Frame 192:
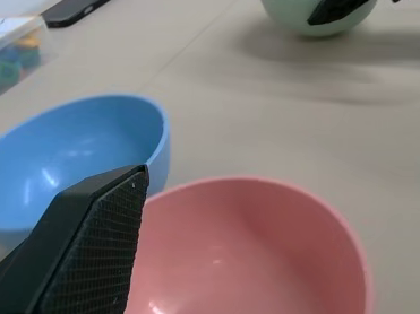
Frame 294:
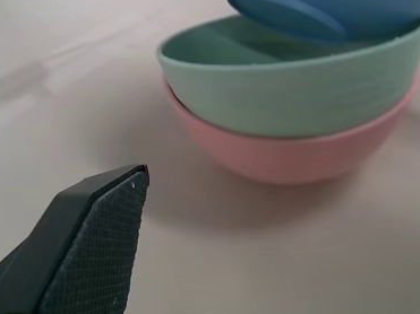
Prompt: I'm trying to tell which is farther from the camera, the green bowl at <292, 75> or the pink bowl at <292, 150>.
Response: The pink bowl

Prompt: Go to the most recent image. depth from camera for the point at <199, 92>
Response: 193 mm

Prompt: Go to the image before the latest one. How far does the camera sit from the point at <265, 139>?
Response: 351 mm

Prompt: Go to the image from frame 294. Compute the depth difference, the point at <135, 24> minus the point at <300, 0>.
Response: 235 mm

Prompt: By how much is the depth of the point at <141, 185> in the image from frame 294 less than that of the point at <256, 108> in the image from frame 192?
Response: 289 mm

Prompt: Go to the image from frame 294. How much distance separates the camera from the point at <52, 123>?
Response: 334 mm

